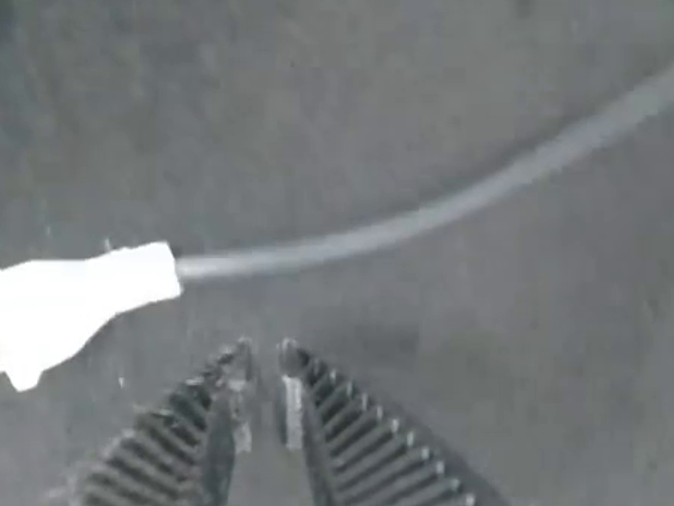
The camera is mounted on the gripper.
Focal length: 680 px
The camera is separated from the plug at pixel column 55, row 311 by 14.0cm.
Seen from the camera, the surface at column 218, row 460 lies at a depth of 10.5cm.
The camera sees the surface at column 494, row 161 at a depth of 13.9cm.
